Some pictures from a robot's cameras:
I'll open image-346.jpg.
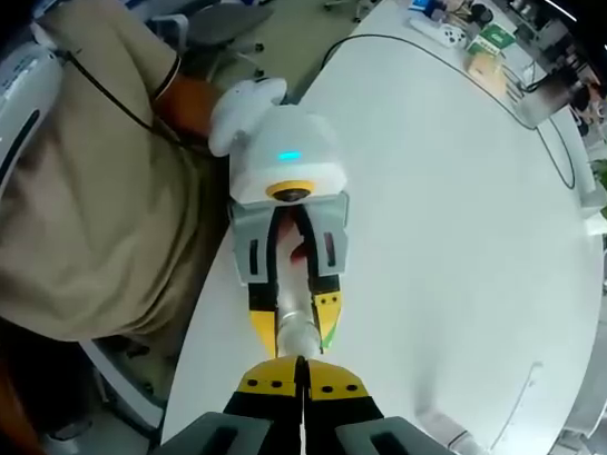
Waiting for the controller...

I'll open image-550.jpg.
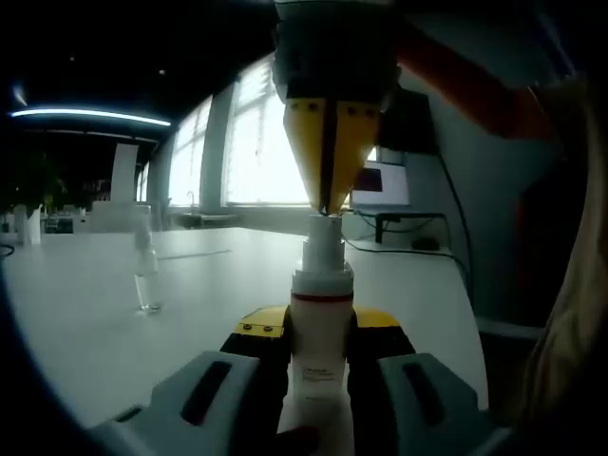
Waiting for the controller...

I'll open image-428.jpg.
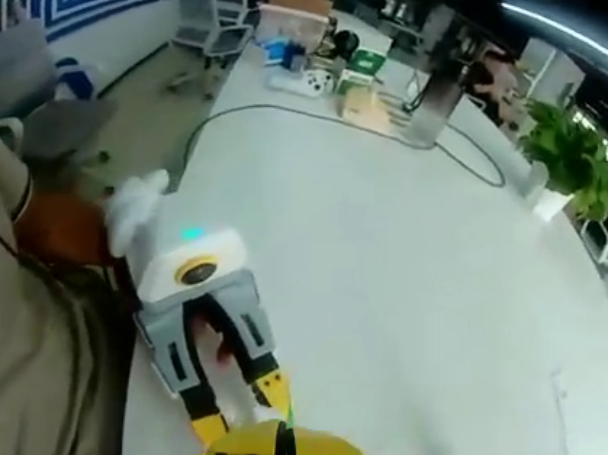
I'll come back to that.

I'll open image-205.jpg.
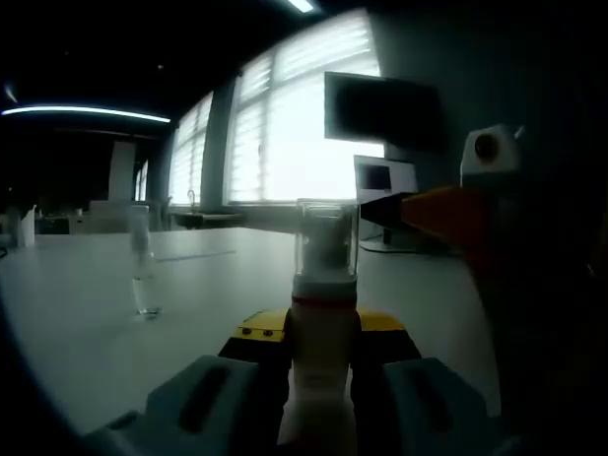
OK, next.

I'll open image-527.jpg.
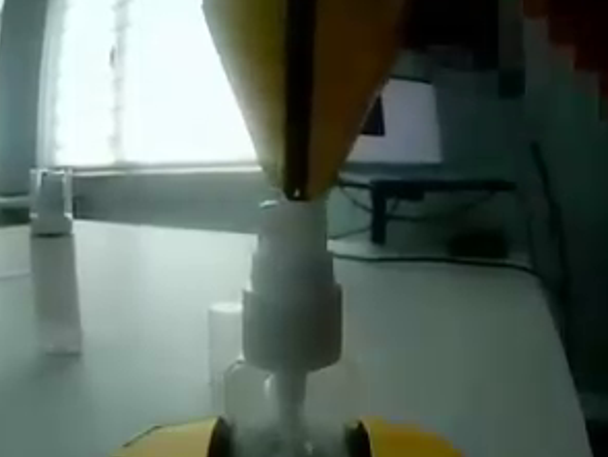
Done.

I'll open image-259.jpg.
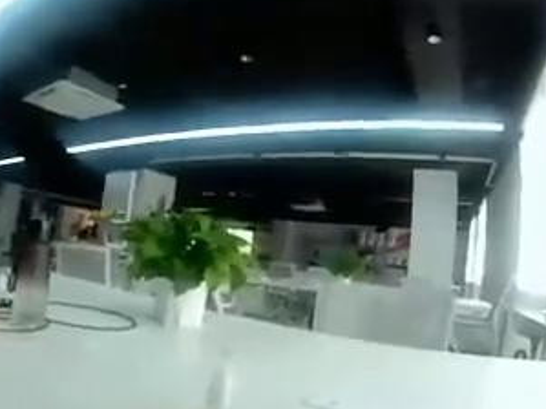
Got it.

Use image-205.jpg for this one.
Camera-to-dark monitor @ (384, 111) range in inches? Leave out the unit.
32.1
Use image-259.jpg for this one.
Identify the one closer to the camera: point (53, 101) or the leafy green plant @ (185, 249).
leafy green plant @ (185, 249)
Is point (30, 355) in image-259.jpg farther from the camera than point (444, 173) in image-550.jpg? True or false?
false
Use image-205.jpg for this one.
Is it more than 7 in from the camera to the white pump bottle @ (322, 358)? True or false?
false
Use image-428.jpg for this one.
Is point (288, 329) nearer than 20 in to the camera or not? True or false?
true
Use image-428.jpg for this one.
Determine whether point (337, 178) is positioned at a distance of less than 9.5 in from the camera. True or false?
false
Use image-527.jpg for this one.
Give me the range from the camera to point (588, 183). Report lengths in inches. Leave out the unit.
35.8
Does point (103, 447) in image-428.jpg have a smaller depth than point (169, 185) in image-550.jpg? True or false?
true
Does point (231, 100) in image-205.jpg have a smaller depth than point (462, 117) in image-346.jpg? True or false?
false
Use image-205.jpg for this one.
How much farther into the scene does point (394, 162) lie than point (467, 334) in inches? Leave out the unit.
31.4
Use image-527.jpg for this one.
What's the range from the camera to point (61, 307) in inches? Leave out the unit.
9.7
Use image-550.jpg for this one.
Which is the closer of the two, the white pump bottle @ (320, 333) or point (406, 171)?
white pump bottle @ (320, 333)
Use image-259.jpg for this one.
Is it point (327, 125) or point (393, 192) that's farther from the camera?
point (393, 192)
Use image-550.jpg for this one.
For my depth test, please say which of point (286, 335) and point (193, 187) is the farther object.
point (193, 187)
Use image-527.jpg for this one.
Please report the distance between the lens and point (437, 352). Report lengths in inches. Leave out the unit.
11.1
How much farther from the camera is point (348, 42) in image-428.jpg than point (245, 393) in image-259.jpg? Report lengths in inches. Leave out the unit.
15.0
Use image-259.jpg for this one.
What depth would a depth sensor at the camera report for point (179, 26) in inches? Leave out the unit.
109.8
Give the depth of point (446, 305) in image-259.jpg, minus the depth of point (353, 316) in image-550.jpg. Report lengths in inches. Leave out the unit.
40.8
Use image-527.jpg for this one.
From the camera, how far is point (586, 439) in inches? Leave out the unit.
6.2
